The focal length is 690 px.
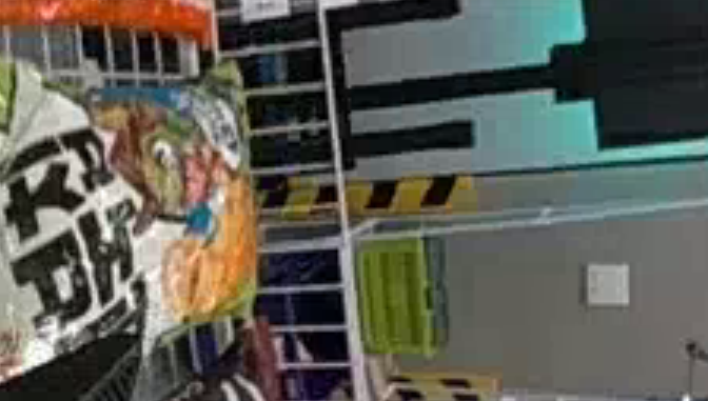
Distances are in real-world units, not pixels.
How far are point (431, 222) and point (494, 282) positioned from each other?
0.907 ft

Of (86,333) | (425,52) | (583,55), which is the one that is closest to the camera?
(86,333)

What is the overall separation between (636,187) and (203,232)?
1.85 meters

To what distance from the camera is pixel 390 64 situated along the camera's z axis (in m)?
2.17

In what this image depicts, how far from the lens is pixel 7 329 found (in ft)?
0.86

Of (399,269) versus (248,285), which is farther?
(399,269)

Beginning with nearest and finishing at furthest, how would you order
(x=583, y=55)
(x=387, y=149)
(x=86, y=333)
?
(x=86, y=333) → (x=583, y=55) → (x=387, y=149)

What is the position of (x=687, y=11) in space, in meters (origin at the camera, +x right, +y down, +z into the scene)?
(0.633, -0.359, 1.226)

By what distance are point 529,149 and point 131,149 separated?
186.0 cm

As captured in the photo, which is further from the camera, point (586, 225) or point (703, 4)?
point (586, 225)

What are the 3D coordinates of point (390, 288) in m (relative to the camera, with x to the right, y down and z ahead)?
(0.105, 0.241, 1.898)

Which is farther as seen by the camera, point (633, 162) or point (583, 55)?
point (633, 162)

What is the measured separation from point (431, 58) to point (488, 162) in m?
0.37

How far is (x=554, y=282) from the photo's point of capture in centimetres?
206.6

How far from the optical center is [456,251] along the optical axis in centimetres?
217.0

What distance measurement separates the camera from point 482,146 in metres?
2.10

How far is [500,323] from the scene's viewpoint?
7.038 ft

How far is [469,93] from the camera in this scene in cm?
131.5

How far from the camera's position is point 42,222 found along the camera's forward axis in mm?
266

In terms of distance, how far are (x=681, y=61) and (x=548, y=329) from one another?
43.38 inches

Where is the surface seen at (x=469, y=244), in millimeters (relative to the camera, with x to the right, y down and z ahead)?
(369, 138, 2152)

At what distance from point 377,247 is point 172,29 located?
1.53 metres

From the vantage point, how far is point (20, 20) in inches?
11.95
